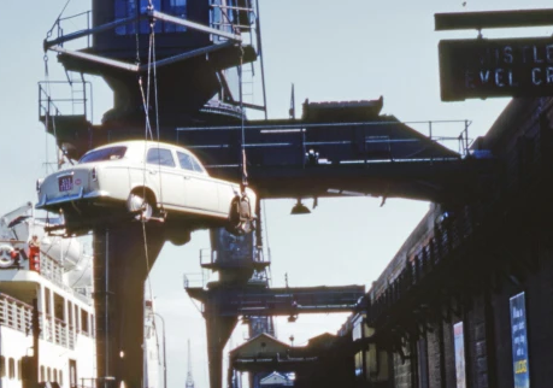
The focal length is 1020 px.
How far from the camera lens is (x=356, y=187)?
112 feet

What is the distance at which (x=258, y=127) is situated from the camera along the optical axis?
3466 cm

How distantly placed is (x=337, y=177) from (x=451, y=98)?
1889 centimetres

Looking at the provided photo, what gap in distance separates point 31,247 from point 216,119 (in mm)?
7966

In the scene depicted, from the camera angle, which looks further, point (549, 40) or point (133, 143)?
point (133, 143)

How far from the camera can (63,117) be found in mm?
35148

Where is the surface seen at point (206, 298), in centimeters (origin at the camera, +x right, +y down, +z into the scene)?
(-468, 698, 6806)

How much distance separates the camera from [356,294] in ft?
225

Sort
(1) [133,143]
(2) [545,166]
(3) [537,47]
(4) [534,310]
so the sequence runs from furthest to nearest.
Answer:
(1) [133,143]
(4) [534,310]
(2) [545,166]
(3) [537,47]

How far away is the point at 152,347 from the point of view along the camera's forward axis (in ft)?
180

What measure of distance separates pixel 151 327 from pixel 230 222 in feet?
85.6

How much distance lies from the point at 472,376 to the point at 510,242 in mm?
7306

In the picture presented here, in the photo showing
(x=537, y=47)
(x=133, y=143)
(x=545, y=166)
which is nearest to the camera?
(x=537, y=47)

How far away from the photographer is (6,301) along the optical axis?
29126 millimetres

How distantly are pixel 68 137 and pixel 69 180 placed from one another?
420 inches

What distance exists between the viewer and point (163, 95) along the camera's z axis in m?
35.8

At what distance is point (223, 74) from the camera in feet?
126

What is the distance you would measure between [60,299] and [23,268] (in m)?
4.76

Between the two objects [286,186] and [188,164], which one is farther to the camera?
[286,186]

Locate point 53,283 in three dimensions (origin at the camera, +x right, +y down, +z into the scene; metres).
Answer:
(-7.64, 3.08, 34.91)

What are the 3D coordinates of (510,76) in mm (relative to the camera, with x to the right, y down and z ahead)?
(3259, -1637, 14220)

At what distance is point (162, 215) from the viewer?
1018 inches
